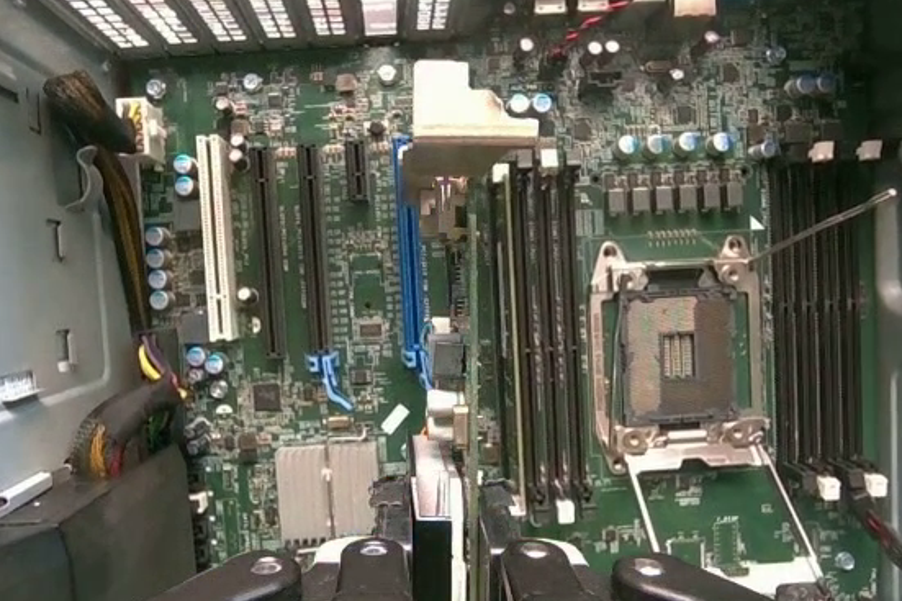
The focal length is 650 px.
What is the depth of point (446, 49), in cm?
27.9
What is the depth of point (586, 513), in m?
0.271
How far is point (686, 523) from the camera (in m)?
0.290
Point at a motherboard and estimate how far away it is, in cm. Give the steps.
Pixel: (626, 326)
Endpoints: (176, 333), (866, 295)
Size in the image = sqrt((866 - 176)^2 + (333 - 295)^2) = 691 px
Physical size ≈ 30.6 cm
Depth = focal length * physical size / size in the image = 650 * 30.6 / 691 = 28.8 cm
